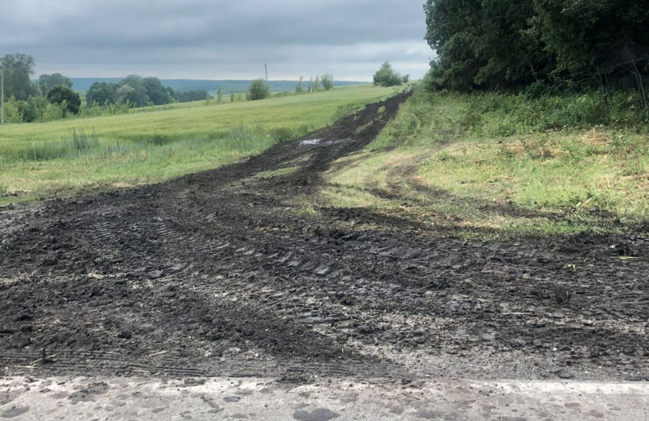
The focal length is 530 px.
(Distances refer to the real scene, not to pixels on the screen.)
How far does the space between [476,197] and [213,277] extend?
5232 millimetres

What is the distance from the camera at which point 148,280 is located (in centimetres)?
530

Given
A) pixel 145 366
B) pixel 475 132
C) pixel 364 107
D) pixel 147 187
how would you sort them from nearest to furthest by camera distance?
pixel 145 366
pixel 147 187
pixel 475 132
pixel 364 107

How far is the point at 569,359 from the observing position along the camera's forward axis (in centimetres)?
338

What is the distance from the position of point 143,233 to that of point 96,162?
1256 cm

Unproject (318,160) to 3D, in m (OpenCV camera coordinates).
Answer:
(-0.19, -1.49, 15.95)

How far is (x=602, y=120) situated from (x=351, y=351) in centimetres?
1467

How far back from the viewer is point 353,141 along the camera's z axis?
20.3 meters

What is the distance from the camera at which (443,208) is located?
8.06 m

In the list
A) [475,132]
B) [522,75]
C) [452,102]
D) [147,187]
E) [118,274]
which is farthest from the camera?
[452,102]

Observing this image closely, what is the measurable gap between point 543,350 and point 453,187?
21.7 ft

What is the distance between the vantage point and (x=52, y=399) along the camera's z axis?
10.2 ft

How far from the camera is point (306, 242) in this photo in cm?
636

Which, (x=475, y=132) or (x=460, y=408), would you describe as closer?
(x=460, y=408)

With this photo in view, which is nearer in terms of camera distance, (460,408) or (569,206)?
(460,408)

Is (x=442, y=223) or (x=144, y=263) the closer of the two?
(x=144, y=263)

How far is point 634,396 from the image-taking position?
2.92 m

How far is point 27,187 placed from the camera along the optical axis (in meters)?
12.7

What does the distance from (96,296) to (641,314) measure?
14.9 feet

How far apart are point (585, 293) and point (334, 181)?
779 centimetres

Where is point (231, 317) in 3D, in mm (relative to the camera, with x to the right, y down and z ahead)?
(-749, 857, 4246)

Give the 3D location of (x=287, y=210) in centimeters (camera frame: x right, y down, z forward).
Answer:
(-60, 0, 859)

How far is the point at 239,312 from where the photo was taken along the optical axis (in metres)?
4.34
